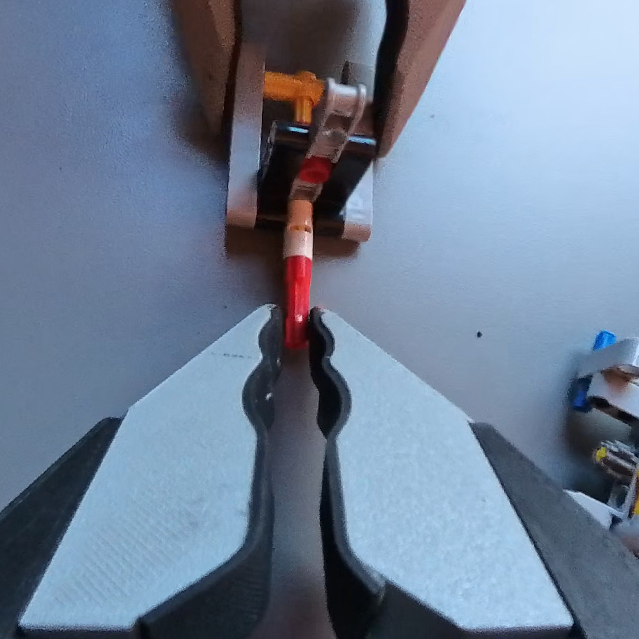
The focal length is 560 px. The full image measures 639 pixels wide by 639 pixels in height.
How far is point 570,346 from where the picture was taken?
168mm

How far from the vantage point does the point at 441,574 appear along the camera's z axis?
68mm

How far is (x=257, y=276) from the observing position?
15.8 centimetres

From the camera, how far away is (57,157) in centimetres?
15.9

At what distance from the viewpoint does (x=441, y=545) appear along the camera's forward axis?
0.236 ft

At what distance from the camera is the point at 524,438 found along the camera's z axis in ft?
0.513

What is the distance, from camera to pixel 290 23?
0.613 ft
